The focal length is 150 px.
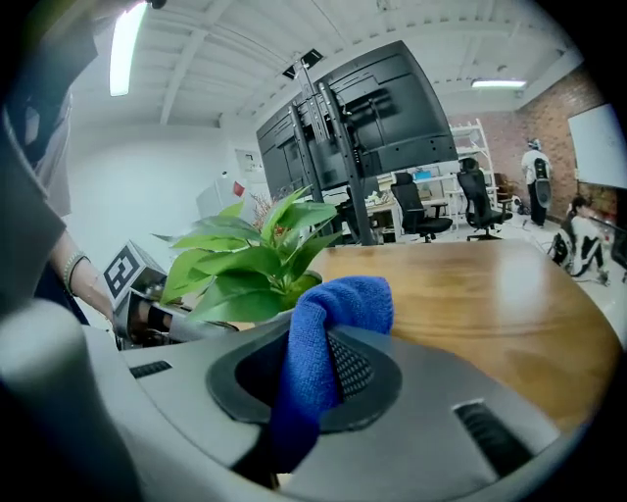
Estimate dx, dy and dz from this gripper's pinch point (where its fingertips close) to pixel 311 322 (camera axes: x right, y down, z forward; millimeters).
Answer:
(7, -6, -16)

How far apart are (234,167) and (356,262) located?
2.28m

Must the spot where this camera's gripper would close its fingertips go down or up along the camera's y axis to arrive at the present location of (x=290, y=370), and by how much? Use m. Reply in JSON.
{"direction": "down", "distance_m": 0.022}

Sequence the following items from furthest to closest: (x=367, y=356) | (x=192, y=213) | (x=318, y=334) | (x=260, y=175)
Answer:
(x=260, y=175) → (x=192, y=213) → (x=318, y=334) → (x=367, y=356)

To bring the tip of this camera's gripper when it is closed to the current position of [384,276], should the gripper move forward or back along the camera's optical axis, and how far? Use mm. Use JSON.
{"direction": "forward", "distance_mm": 180}

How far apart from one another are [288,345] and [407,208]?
2050 mm

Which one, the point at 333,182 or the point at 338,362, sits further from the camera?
the point at 333,182

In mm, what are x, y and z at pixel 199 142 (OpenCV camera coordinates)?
(-1526, -1453, 1457)

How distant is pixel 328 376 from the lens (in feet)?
0.25

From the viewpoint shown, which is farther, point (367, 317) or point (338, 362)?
point (367, 317)

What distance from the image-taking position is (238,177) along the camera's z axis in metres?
1.91

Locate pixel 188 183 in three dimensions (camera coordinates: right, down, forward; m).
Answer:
(-1.512, -0.808, 1.420)

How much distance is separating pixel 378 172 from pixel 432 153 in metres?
0.24

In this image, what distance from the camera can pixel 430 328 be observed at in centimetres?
13.7

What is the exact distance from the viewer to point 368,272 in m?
0.32

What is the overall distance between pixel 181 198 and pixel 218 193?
59.0cm

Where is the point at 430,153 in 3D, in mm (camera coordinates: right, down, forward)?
(472, -382, 433)

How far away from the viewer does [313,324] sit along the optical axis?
3.55 inches

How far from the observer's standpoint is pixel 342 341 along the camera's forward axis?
0.255 feet

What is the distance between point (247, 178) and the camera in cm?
201.0

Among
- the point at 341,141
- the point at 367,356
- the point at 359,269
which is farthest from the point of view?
the point at 341,141

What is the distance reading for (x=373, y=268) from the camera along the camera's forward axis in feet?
1.08

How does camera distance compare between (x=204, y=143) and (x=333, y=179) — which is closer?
(x=333, y=179)

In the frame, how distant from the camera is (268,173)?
1.06 m

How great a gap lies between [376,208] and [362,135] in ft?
5.63

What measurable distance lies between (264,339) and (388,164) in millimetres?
726

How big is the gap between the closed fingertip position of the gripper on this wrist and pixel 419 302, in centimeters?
18.6
